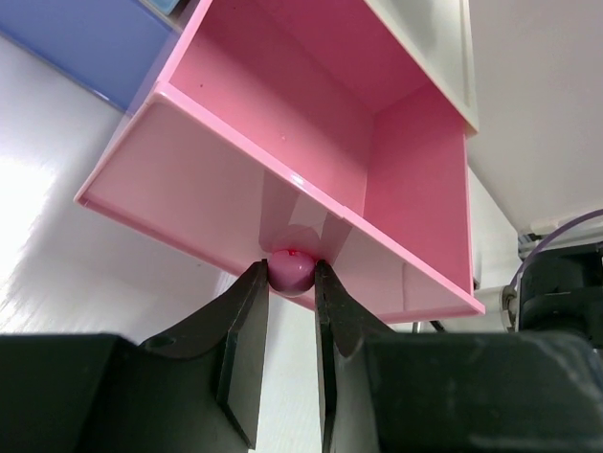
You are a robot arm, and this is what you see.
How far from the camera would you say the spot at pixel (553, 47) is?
Close to 46.3 cm.
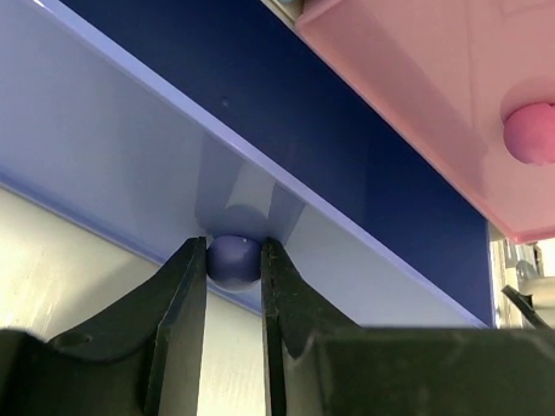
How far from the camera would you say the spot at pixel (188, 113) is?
Close to 9.9 cm.
